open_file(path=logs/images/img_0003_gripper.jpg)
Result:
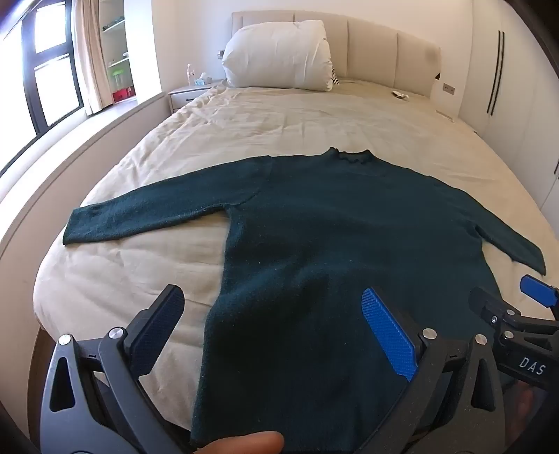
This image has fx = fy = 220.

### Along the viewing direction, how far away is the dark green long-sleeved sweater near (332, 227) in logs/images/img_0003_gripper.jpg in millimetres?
316 millimetres, roughly.

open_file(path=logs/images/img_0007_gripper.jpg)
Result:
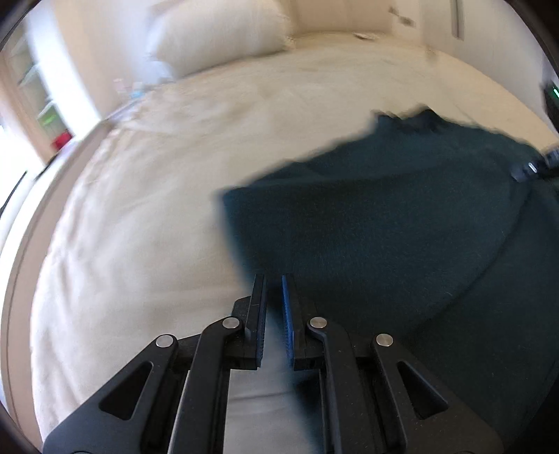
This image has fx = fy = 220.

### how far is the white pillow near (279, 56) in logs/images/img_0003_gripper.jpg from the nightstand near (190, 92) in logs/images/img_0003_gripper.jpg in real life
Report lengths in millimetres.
I get 996 millimetres.

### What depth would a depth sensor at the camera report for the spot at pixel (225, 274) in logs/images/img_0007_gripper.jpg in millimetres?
Depth: 160 millimetres.

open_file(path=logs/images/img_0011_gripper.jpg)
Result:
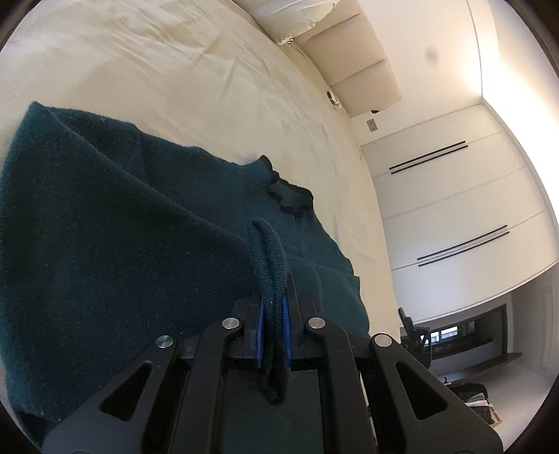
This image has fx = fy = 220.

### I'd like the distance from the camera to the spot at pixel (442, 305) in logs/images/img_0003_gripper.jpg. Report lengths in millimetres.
Approximately 215 millimetres.

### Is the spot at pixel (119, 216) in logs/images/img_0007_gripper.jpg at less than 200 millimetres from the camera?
No.

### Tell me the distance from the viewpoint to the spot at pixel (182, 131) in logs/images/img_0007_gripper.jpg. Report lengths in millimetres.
About 350 millimetres.

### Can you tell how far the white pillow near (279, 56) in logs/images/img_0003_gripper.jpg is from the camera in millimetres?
986 millimetres.

